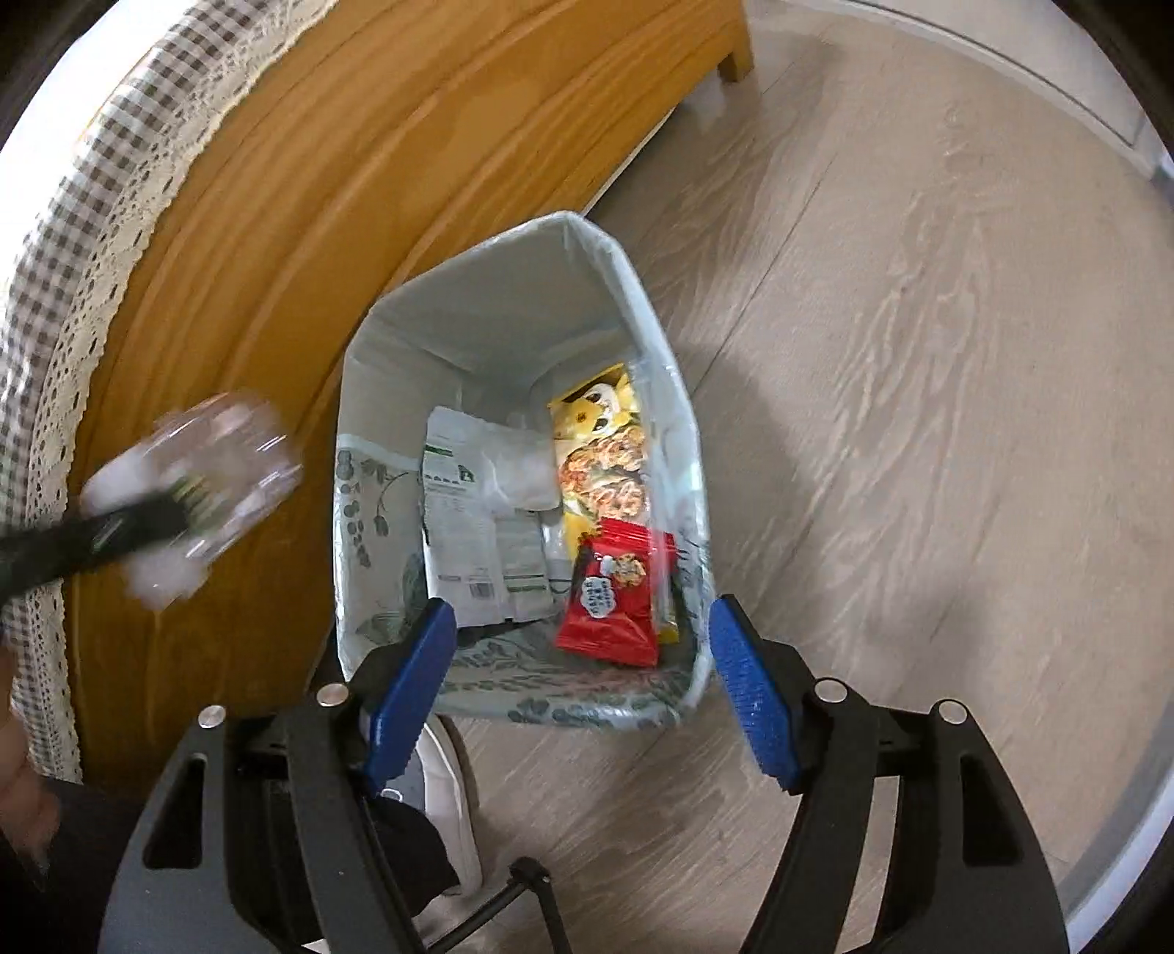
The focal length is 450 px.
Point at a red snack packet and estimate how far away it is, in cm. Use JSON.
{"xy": [609, 610], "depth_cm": 31.3}
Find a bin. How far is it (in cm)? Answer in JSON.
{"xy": [536, 310], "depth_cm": 33.5}
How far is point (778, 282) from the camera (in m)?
0.399
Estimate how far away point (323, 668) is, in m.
0.479
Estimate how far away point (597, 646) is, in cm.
30.9
